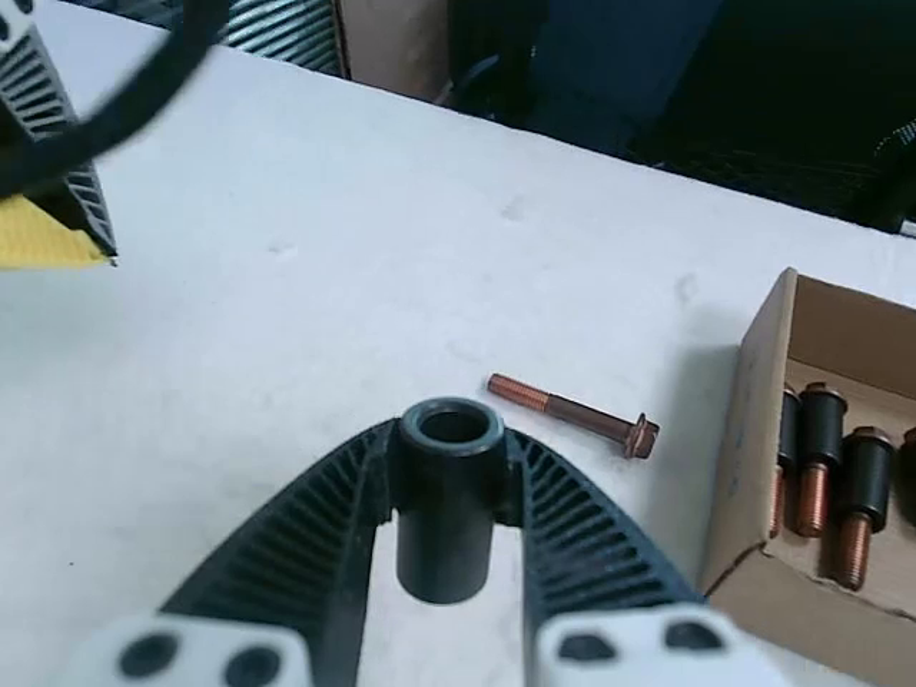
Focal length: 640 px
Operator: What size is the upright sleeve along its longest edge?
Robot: 43 mm
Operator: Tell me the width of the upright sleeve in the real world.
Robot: 21 mm
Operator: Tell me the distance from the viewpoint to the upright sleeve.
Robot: 121 mm
